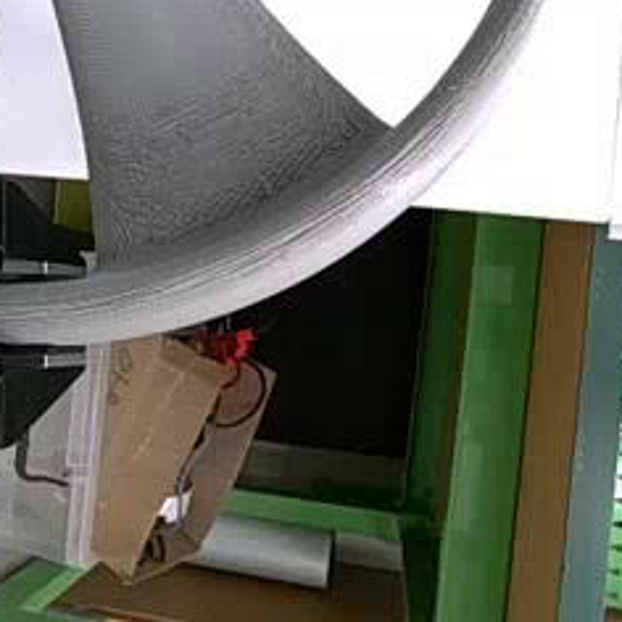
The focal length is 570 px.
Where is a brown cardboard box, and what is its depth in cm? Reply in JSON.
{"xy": [169, 386], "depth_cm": 73.9}
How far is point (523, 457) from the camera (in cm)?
49.4
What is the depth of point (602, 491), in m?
0.382
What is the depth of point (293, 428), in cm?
133.5
